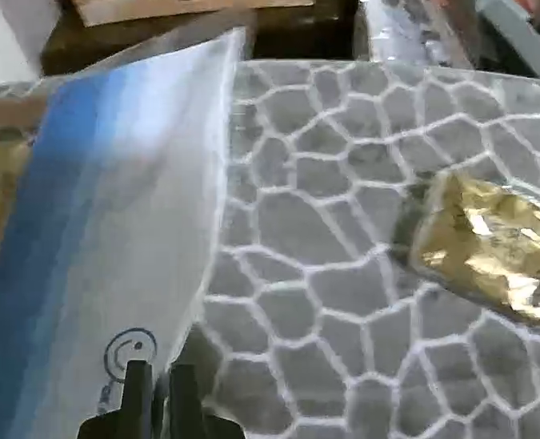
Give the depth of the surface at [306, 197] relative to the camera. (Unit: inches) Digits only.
10.0

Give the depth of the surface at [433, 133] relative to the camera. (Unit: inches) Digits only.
10.6

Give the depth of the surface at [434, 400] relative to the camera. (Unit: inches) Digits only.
7.7

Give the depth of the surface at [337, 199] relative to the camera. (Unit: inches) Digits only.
9.9

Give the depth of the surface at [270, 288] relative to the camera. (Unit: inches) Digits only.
9.0

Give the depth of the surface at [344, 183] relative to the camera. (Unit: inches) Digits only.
10.1

